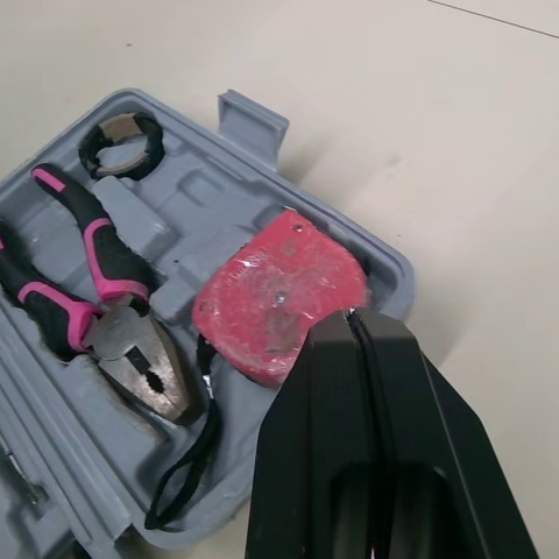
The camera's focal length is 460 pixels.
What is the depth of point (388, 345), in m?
0.073
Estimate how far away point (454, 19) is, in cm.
25.3
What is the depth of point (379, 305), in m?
0.164
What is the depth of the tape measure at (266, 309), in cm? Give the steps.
Actual span: about 5.6 cm
Edges: (220, 354), (338, 243)
Apparent span = sqrt((338 - 220)^2 + (354 - 243)^2) = 162 px
Depth = focal length * actual span / apparent span = 460 * 5.6 / 162 = 15.9 cm
